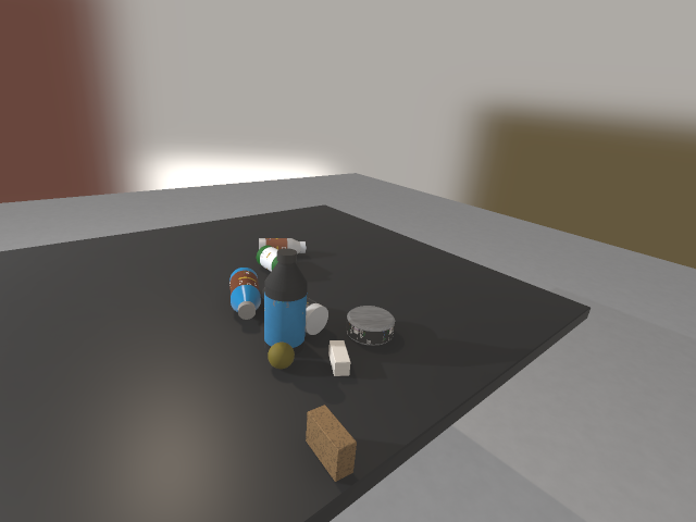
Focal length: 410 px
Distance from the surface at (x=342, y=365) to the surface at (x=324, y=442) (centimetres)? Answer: 16
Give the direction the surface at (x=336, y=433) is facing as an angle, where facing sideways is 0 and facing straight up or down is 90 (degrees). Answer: 90
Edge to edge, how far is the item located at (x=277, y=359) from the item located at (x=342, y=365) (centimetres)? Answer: 6
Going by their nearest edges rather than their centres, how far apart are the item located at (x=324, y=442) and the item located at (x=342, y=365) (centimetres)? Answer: 11
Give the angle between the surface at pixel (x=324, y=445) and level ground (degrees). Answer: 90
